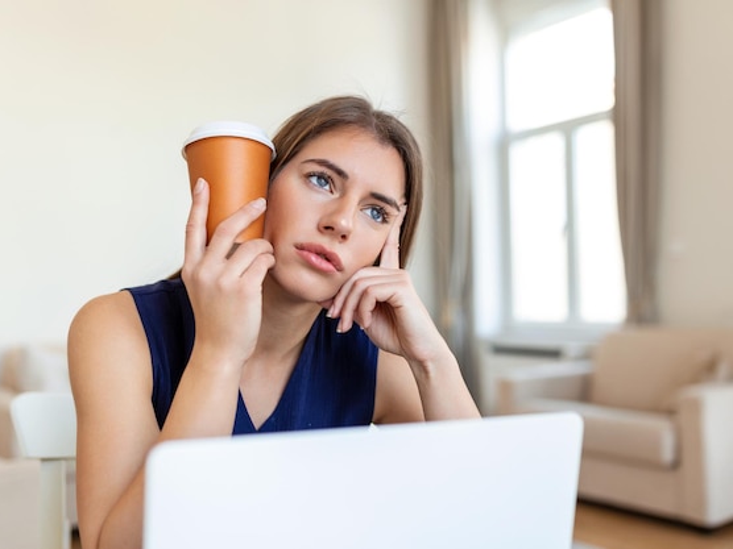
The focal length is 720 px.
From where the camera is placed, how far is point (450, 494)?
51cm

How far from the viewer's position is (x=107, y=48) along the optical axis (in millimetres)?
4505

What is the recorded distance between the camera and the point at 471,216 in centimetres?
571

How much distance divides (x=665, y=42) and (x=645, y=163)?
75 cm

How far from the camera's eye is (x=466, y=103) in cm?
573

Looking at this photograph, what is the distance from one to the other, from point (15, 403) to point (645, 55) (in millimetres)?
4305

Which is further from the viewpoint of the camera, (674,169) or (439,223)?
(439,223)

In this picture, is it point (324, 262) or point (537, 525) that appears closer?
point (537, 525)

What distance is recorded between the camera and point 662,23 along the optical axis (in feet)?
14.5

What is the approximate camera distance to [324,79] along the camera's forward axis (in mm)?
5523

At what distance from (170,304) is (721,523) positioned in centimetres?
296

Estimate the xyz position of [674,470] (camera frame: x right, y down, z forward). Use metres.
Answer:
(1.36, 0.87, 3.20)

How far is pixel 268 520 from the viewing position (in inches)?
17.6

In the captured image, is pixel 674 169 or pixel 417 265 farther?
pixel 417 265

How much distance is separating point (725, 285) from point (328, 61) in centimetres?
322

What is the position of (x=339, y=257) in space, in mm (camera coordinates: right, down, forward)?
(-37, -23, 991)

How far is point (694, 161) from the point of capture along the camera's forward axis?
427cm

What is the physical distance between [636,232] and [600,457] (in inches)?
60.9

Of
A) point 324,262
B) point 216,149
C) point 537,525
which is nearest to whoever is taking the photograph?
point 537,525

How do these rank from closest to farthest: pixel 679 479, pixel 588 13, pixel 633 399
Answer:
pixel 679 479
pixel 633 399
pixel 588 13

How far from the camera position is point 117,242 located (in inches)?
178

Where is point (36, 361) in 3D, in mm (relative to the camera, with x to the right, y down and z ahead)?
(-1678, 442, 3679)

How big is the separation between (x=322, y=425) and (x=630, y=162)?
384 cm
